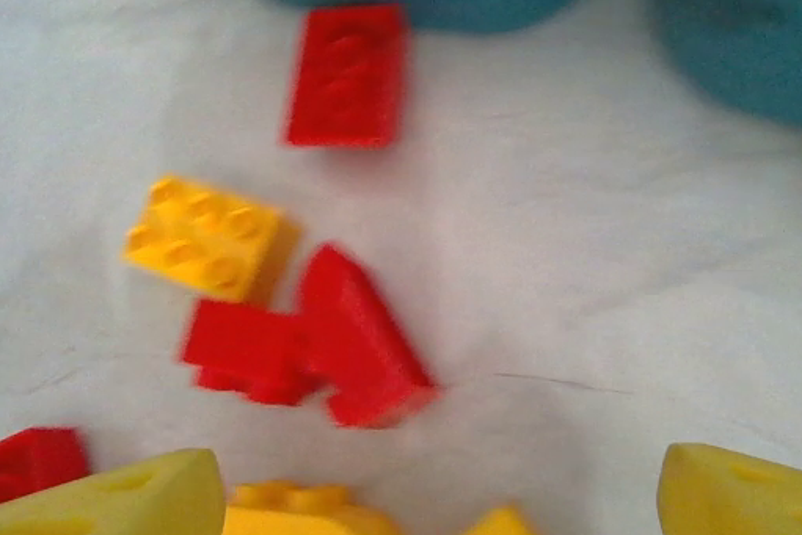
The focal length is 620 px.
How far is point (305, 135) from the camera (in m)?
0.190
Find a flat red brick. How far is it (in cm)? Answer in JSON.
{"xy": [347, 72], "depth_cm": 19.4}
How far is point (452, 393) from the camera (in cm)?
18.0
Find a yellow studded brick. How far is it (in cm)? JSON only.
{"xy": [211, 237], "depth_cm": 19.0}
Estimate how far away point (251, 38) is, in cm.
23.5
